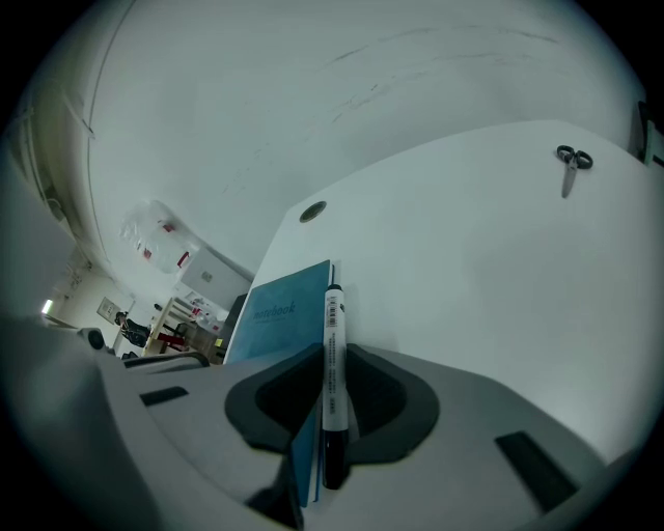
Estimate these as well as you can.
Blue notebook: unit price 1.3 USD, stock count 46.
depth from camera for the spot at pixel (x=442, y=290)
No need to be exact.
4 inches.
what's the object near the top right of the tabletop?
It's a pair of scissors with dark handles.
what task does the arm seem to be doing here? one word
Grasping
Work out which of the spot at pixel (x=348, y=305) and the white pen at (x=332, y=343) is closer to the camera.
The white pen at (x=332, y=343).
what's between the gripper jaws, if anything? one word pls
Marker
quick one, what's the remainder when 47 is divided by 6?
The remainder is 5.
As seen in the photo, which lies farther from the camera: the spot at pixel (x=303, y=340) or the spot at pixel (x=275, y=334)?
The spot at pixel (x=275, y=334).
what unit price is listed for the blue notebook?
The blue notebook's unit price is listed as 1.3 USD.
